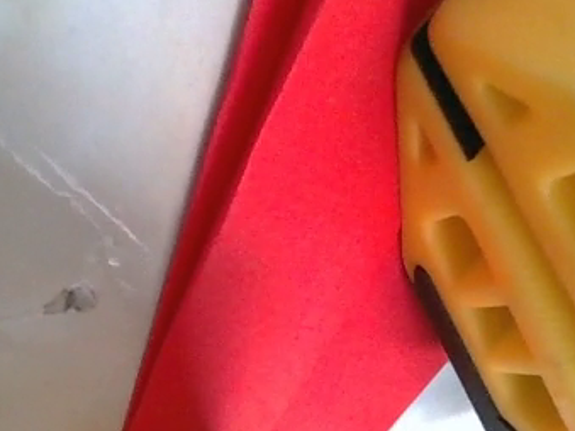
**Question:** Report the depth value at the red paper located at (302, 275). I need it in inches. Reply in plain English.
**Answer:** The depth of the red paper located at (302, 275) is 3.5 in.

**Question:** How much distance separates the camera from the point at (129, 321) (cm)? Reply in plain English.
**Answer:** In this image, the depth of the point at (129, 321) is roughly 7.2 cm.

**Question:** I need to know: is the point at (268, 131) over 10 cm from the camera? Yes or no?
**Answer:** No

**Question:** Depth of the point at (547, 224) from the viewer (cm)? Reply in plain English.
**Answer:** Seen from the camera, the point at (547, 224) lies at a depth of 7.4 cm.

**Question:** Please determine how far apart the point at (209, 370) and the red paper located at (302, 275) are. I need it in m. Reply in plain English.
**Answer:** The segment joining the point at (209, 370) and the red paper located at (302, 275) has a length of 0.018 m.

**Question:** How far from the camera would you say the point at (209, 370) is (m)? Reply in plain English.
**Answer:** From where the picture was taken, the point at (209, 370) is about 0.083 m away.

